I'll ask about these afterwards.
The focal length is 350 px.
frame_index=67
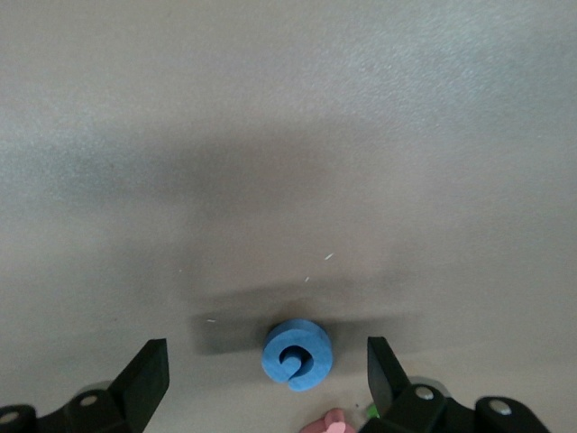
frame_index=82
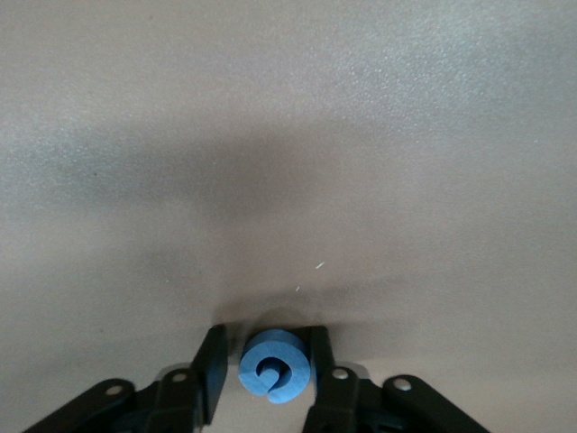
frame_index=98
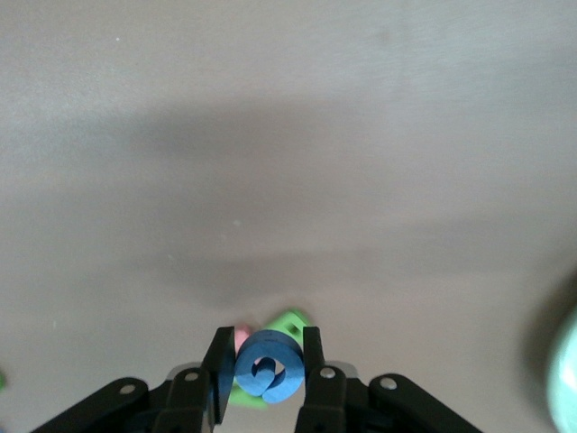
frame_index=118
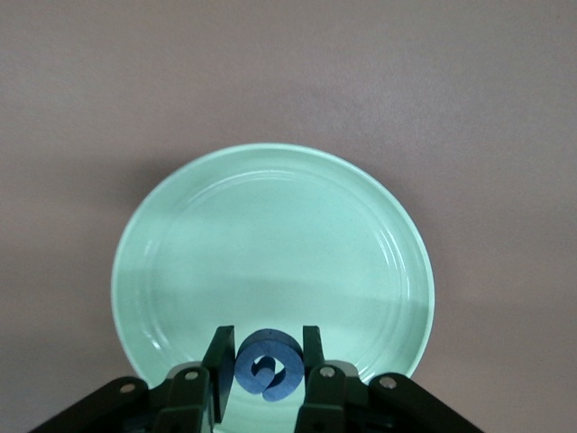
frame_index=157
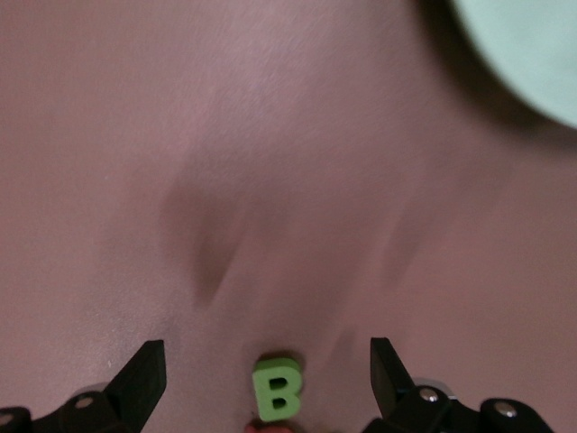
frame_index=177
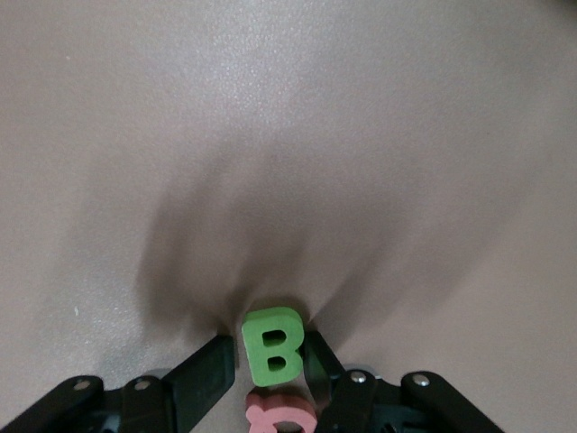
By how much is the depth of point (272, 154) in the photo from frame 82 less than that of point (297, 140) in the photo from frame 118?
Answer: 8.3 cm.
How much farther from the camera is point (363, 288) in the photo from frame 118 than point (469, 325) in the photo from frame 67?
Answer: 7.2 cm.
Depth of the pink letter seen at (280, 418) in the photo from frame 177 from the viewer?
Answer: About 15.0 cm.
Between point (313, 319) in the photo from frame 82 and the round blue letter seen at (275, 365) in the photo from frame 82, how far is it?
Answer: About 2.6 cm.
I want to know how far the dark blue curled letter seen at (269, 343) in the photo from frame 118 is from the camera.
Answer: About 14.6 cm.
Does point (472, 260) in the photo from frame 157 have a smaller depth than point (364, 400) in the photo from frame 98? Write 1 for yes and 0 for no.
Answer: 0
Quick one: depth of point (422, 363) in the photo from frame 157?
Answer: About 19.6 cm.
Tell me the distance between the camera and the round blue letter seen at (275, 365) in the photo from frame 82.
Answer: About 15.2 cm.
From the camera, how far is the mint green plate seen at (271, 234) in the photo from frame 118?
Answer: About 22.7 cm.
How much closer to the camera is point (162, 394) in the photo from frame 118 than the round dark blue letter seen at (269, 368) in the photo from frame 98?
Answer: 3.6 cm.
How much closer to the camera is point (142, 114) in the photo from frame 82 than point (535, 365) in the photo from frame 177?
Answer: 3.4 cm.
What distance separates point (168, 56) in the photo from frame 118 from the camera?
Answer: About 21.1 cm.
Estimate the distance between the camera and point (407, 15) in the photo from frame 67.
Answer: About 12.7 cm.
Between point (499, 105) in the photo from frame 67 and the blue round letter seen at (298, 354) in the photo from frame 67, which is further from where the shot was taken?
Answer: The blue round letter seen at (298, 354) in the photo from frame 67.
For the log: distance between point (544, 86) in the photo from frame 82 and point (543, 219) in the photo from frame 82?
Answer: About 5.2 cm.
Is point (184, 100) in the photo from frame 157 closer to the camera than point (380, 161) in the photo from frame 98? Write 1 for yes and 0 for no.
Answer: 1
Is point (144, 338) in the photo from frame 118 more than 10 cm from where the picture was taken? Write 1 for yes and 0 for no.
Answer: 1
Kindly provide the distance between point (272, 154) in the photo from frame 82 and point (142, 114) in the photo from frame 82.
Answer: About 5.2 cm.
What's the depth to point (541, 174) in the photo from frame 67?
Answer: About 14.0 cm.
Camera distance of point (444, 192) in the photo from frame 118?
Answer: About 22.1 cm.
